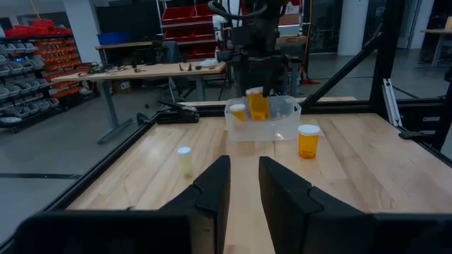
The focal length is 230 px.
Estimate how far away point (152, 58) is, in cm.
307.1
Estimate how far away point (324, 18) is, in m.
4.915
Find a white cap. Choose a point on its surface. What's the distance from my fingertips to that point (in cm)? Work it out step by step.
Where the fingertips would meet: at (248, 169), depth ≈ 11.0 cm
White cap: at (308, 130), depth ≈ 49.7 cm
Forward = object depth − fingertip depth = 49.7 − 11.0 = 38.7 cm
Right of the fingertips ≈ 16.5 cm
Down from the fingertips ≈ -1.7 cm
Total distance = √(forward² + right² + down²) = √(38.7² + 16.5² + (-1.7)²) = 42.1 cm
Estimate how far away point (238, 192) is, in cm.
41.8
